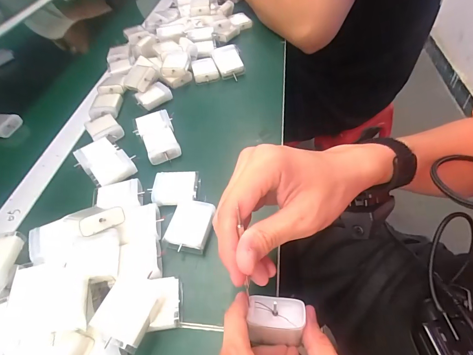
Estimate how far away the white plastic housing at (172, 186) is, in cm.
34.6
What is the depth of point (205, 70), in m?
0.51
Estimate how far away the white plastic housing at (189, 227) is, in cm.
31.2
